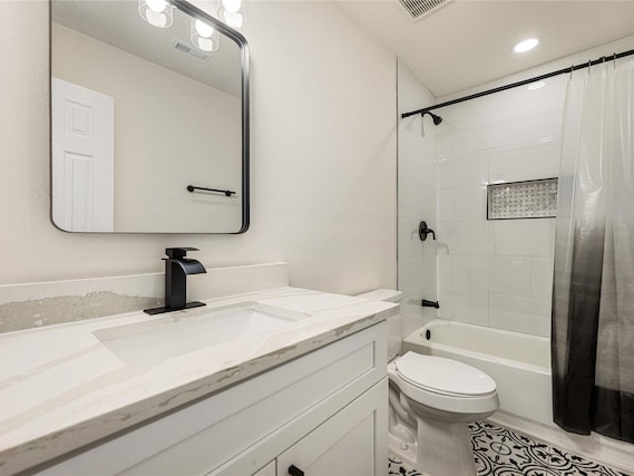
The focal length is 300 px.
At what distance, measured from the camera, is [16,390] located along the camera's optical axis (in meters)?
0.42

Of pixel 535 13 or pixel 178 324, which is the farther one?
pixel 535 13

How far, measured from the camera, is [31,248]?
0.74 m

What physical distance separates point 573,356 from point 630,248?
1.97ft

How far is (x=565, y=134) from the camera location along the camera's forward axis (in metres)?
1.64

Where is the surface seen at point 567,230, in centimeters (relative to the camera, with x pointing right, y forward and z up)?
(137, 155, 4)

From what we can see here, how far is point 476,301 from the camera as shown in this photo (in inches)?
91.6

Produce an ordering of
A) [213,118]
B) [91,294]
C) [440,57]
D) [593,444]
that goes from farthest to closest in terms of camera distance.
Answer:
[440,57], [593,444], [213,118], [91,294]

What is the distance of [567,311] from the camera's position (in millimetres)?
1496

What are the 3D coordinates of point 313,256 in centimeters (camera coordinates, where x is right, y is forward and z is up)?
(-1, 141, -9)

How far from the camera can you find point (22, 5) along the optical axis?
0.73 meters

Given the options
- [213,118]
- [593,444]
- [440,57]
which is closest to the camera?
[213,118]

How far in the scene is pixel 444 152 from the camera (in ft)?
8.21

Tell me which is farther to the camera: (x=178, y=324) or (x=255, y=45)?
(x=255, y=45)

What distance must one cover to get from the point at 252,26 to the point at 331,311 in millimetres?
1115

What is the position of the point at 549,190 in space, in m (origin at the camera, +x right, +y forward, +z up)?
(1.66, 2.03, 0.34)

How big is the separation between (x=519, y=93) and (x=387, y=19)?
1.22 metres

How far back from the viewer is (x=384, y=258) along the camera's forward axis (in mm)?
1907

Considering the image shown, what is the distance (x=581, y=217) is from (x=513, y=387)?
101cm

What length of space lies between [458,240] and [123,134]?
2354 mm

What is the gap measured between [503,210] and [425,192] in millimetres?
598

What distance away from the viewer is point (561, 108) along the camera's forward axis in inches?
77.2

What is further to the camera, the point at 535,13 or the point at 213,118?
the point at 535,13
